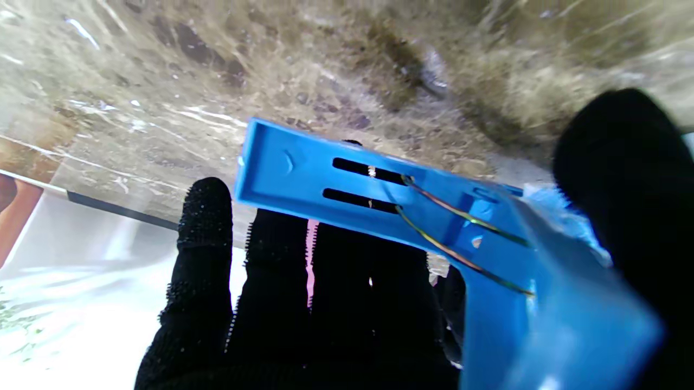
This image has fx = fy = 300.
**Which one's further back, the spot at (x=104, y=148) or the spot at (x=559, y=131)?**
spot at (x=104, y=148)

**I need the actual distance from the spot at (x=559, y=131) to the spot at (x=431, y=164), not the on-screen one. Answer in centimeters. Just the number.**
6.5

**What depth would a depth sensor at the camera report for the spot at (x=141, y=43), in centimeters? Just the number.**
12.9

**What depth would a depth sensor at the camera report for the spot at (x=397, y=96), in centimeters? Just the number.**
12.9

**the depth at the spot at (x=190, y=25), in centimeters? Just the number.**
11.5

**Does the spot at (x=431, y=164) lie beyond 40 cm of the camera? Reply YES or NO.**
NO.

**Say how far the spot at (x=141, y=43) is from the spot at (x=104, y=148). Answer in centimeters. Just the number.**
16.6

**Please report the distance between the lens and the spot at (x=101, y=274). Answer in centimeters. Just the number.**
49.1

